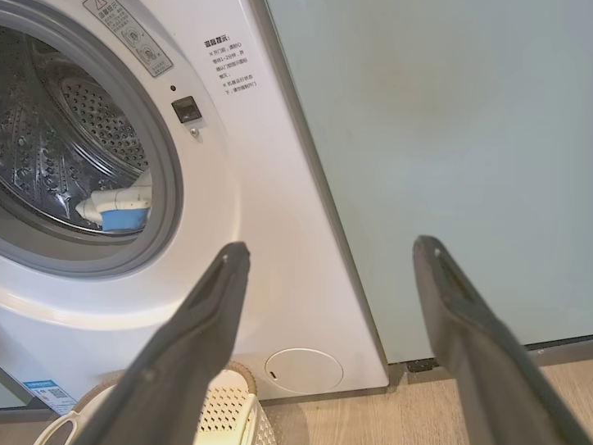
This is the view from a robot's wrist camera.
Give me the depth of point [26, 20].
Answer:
35.6 cm
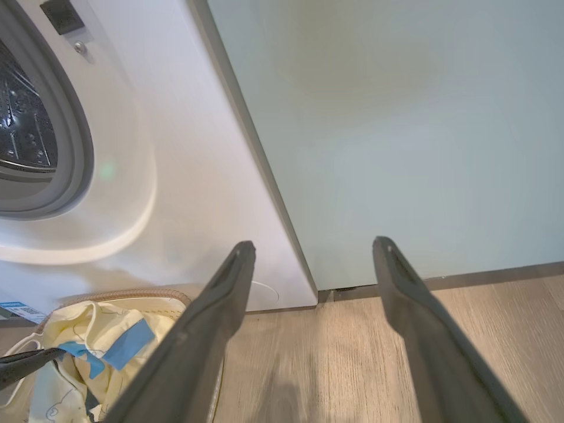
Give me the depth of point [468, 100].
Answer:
20.8 cm
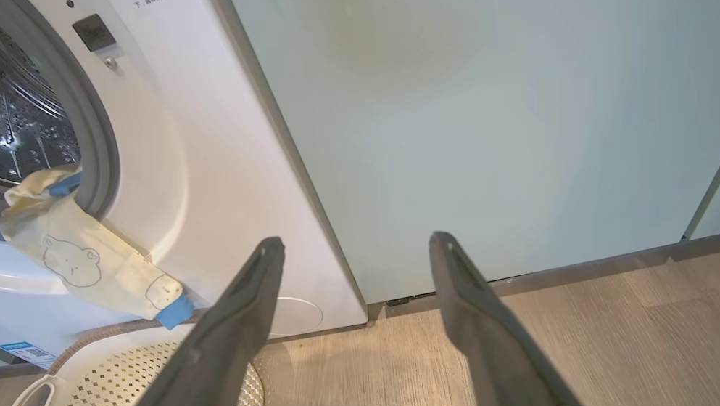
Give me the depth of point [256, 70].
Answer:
25.8 cm
